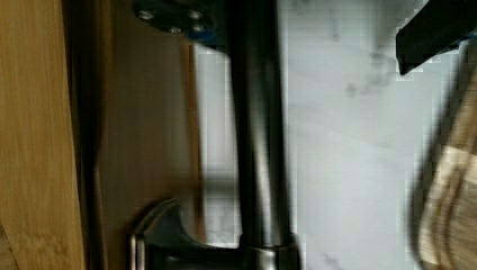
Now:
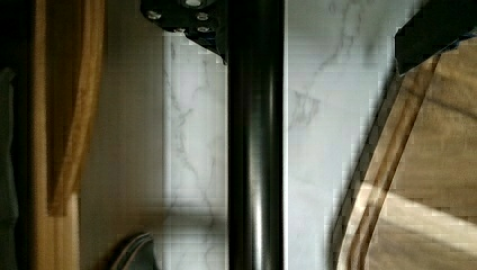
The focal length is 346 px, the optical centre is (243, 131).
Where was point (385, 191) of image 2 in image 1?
[471, 155]
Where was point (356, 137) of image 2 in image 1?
[436, 101]
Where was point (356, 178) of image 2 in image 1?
[437, 142]
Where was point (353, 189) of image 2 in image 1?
[434, 153]
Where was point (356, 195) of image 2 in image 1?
[437, 159]
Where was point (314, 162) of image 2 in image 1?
[393, 127]
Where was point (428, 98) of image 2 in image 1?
out of view
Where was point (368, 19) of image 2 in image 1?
out of view
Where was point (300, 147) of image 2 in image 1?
[378, 113]
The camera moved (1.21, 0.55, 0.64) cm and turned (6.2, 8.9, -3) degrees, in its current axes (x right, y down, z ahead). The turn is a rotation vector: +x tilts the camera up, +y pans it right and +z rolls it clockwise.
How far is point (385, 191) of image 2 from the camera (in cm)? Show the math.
Match in image 1: (471, 155)
Lens distortion: small
With the camera's turn undone = (471, 155) rotated by (-6.2, -8.9, 3) degrees = (401, 199)
Shift in x = 401 - 385 = 16 px
Pixels from centre = 401 - 243 = 158 px
Depth = (focal length * move right - pixels from centre * move ahead) / shift = (346 * 1.21 - 158 * 0.64) / 16 = (418.66 - 101.12) / 16 = 317.54 / 16 = 19.8 cm
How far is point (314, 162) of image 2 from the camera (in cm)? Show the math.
Match in image 1: (393, 127)
Lens distortion: small
With the camera's turn undone = (393, 127) rotated by (-6.2, -8.9, 3) degrees = (332, 170)
Shift in x = 332 - 314 = 18 px
Pixels from centre = 332 - 243 = 89 px
Depth = (focal length * move right - pixels from centre * move ahead) / shift = (346 * 1.21 - 89 * 0.64) / 18 = (418.66 - 56.96) / 18 = 361.7 / 18 = 20.1 cm
